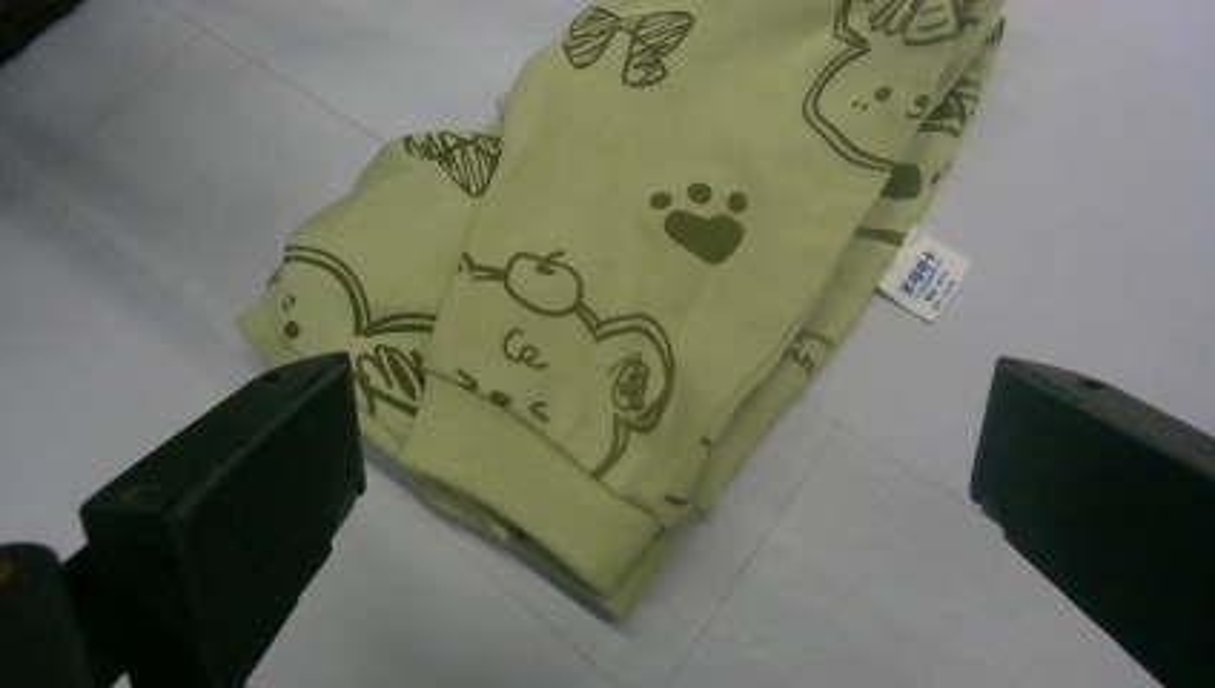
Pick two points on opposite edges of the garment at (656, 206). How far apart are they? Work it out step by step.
Real size ~ 12.9 cm
Opposite edges: (508, 90), (835, 346)
Apparent size = sqrt((835 - 508)**2 + (346 - 90)**2) = 415 px
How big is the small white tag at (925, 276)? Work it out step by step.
Real size ~ 2.0 cm
Opposite edges: (896, 259), (953, 293)
Apparent size = sqrt((953 - 896)**2 + (293 - 259)**2) = 66 px
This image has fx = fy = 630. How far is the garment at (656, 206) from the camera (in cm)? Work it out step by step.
Depth = focal length * real size / apparent size = 630 * 12.9 / 415 = 19.6 cm
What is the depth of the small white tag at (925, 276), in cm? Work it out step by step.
Depth = focal length * real size / apparent size = 630 * 2.0 / 66 = 19.1 cm
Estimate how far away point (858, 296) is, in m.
0.188
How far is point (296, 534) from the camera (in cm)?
7.2
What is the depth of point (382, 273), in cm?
17.0
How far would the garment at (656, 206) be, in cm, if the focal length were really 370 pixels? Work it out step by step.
Depth = focal length * real size / apparent size = 370 * 12.9 / 415 = 11.5 cm
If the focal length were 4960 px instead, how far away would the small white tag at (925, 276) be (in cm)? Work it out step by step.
Depth = focal length * real size / apparent size = 4960 * 2.0 / 66 = 150.3 cm
